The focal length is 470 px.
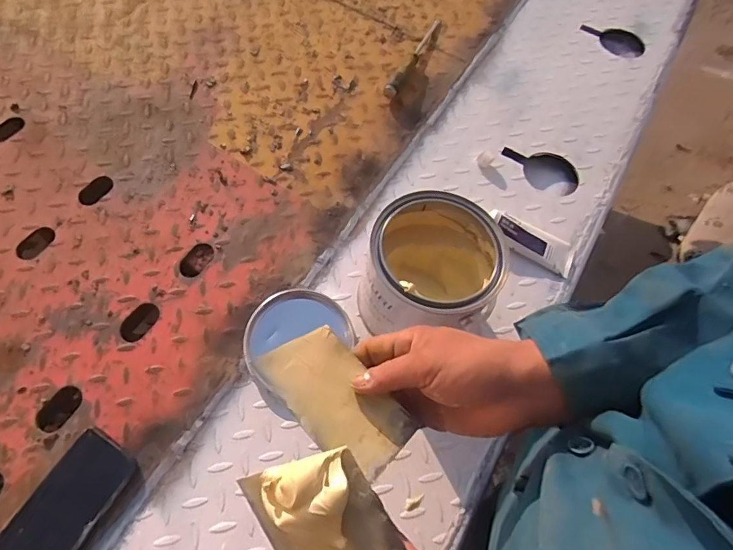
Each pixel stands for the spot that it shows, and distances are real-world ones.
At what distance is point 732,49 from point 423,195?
7.988ft

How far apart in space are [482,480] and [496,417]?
0.700 ft

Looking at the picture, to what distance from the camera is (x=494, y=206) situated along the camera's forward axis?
0.727m

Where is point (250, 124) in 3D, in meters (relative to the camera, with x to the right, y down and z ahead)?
(-0.193, -0.251, 0.746)

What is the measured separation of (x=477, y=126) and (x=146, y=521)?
0.732 m

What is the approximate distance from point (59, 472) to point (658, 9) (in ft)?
4.270

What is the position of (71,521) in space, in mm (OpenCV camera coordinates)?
(-313, 258, 496)

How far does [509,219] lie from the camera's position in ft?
2.294

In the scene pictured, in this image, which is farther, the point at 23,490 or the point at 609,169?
the point at 609,169

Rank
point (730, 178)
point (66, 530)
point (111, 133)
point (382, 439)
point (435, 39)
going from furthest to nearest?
1. point (730, 178)
2. point (435, 39)
3. point (111, 133)
4. point (66, 530)
5. point (382, 439)

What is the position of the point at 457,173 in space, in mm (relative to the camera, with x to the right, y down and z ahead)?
(143, -165, 753)

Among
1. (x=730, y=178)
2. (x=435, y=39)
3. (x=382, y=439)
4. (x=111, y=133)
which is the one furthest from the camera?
(x=730, y=178)

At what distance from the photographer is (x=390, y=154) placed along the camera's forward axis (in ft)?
2.472

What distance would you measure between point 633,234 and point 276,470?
1741 mm

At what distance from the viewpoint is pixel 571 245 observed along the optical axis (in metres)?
0.714

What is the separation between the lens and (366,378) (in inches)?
15.68

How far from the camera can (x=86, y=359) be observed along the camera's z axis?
22.22 inches

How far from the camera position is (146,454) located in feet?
1.754

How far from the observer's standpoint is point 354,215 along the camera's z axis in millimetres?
697

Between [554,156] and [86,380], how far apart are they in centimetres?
76.8

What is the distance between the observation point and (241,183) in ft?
2.280

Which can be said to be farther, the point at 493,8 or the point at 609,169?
the point at 493,8
